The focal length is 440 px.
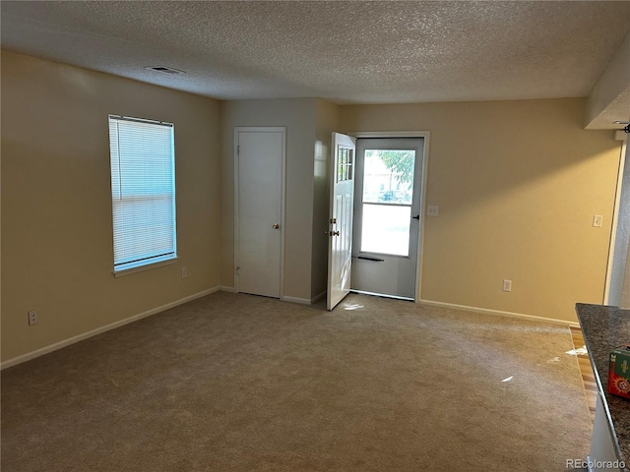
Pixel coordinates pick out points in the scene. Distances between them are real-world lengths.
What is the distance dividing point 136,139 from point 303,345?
2533 millimetres

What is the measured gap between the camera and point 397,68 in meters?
3.28

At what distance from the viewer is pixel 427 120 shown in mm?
4969

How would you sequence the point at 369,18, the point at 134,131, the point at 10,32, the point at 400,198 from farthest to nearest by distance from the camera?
the point at 400,198 → the point at 134,131 → the point at 10,32 → the point at 369,18

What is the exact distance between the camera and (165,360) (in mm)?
3572

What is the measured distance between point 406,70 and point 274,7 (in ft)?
5.02

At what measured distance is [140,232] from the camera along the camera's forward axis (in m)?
4.43

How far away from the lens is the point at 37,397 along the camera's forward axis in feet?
9.66

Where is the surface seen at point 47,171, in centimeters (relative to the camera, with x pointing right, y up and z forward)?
(-210, 51, 348)

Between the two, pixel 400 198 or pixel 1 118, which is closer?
pixel 1 118

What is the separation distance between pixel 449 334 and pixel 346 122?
108 inches

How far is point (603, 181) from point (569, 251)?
29.8 inches

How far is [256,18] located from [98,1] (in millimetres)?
743

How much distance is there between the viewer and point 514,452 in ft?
8.28

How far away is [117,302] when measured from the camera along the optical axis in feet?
13.9

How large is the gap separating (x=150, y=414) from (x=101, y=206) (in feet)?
6.58

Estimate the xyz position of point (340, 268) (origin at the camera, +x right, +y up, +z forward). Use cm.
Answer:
(29, -38, 510)

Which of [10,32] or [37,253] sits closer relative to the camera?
[10,32]

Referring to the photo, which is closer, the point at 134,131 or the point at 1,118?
the point at 1,118

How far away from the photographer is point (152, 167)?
4.47 metres

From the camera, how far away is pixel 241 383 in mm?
3240

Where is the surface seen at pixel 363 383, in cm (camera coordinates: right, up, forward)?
(36, -110, 328)

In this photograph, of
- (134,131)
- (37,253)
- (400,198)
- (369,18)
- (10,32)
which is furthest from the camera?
(400,198)
